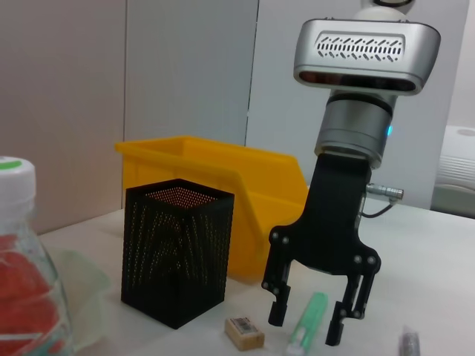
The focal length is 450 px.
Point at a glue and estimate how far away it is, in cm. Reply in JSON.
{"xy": [312, 312], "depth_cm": 42.2}
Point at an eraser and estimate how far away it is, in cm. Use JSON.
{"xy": [245, 331], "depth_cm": 37.5}
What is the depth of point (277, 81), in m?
0.97
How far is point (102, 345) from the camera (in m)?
0.36
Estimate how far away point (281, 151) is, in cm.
99.3
